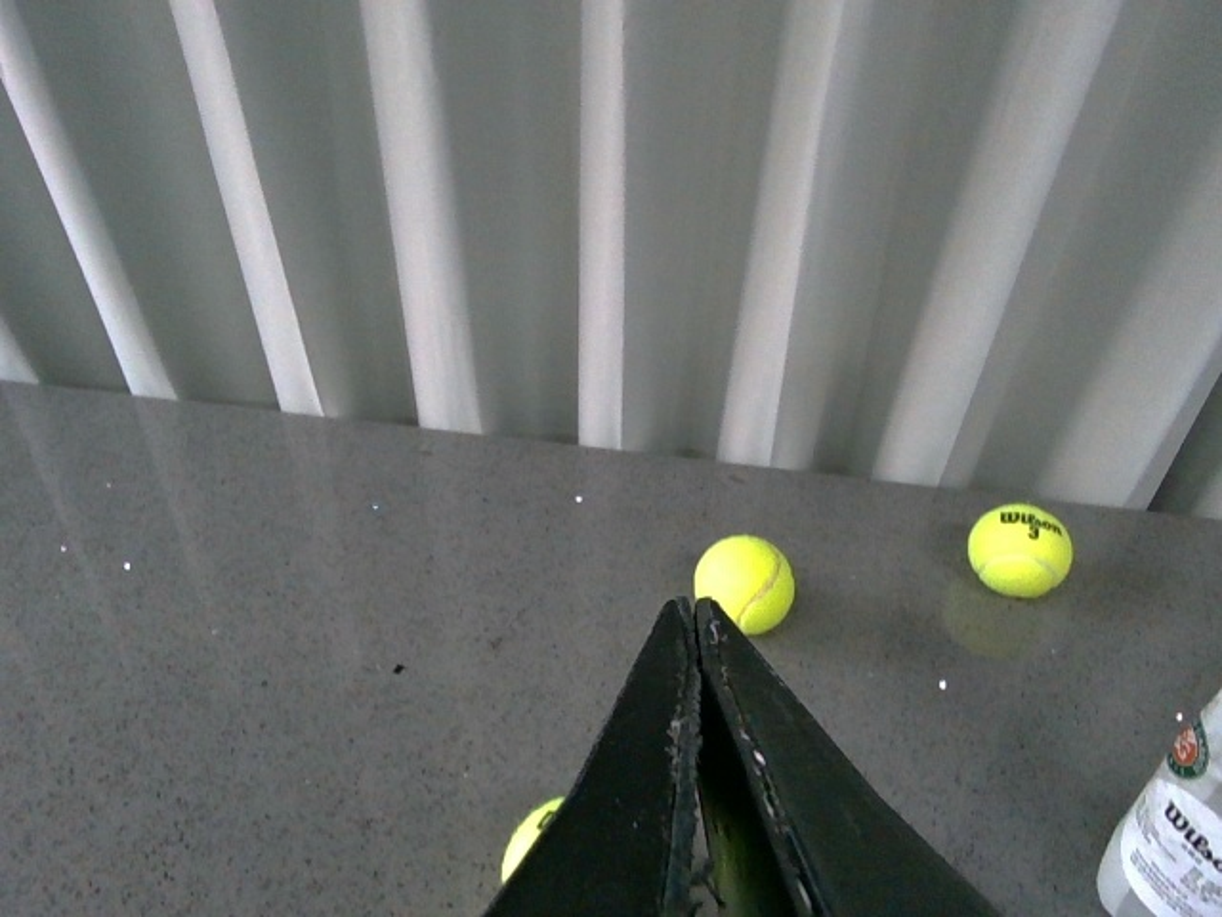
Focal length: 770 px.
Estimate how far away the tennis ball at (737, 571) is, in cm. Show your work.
True size: about 6.5 cm
Edges: (709, 550), (788, 611)
Size in the image = sqrt((788 - 709)^2 + (611 - 550)^2) = 100 px
Distance from the camera = focal length * true size / size in the image = 770 * 6.5 / 100 = 50.0 cm
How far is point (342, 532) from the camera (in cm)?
60.4
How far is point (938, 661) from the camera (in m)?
0.515
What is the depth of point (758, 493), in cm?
67.2
